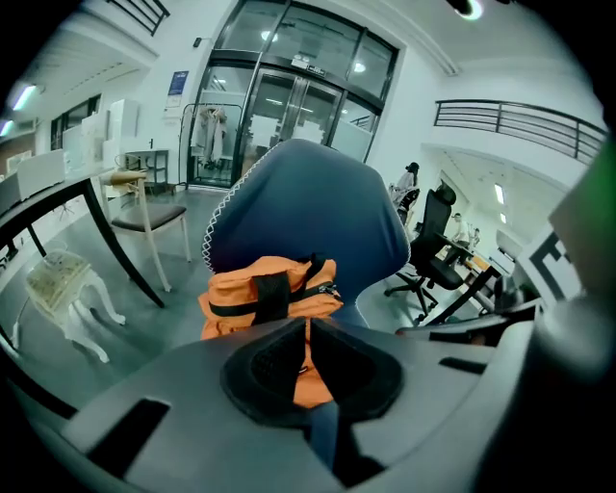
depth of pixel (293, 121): 2.2 m
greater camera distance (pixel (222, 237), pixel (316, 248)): pixel (316, 248)
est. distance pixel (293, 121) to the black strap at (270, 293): 3.1 m
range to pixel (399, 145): 2.4 m
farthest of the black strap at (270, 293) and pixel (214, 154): pixel (214, 154)
